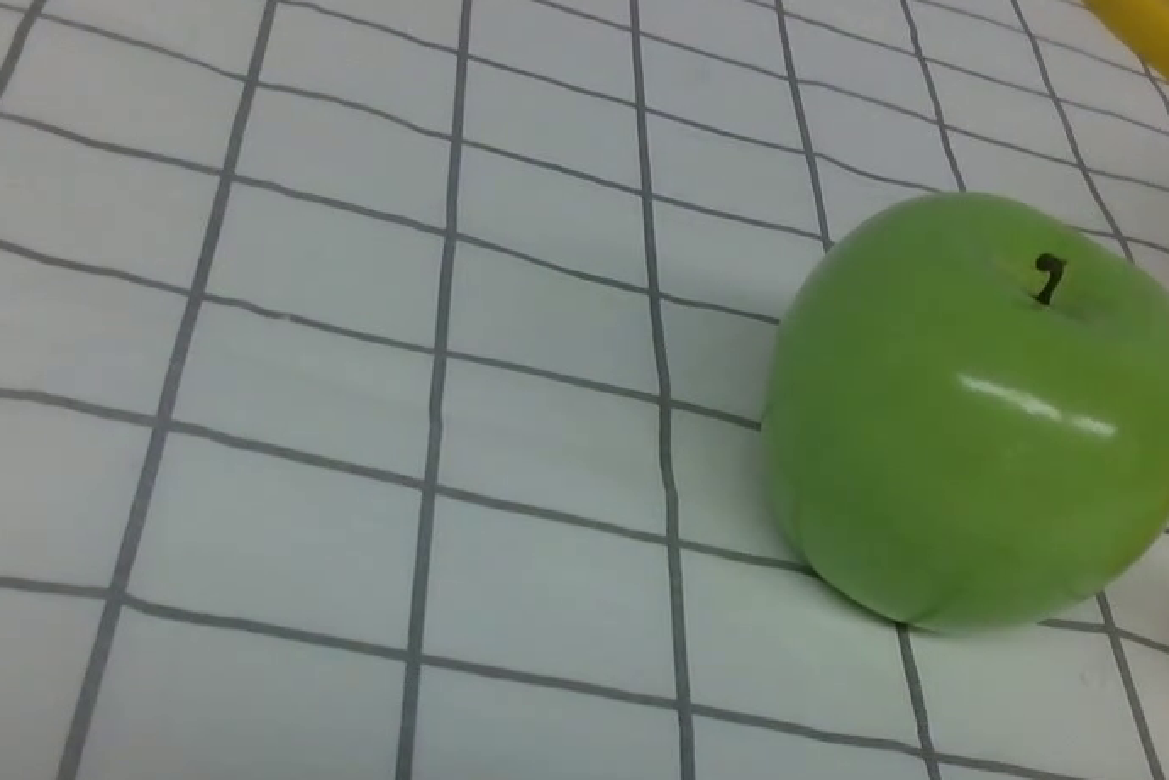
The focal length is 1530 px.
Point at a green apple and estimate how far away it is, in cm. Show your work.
Position in the image: (985, 412)
Edges: (787, 317), (1164, 527)
Apparent size = sqrt((1164 - 787)^2 + (527 - 317)^2) = 432 px
Actual size ≈ 7.5 cm
Distance = focal length * actual size / apparent size = 1530 * 7.5 / 432 = 26.6 cm
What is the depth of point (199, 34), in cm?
34.5
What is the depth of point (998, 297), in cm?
25.8
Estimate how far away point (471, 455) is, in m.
0.285
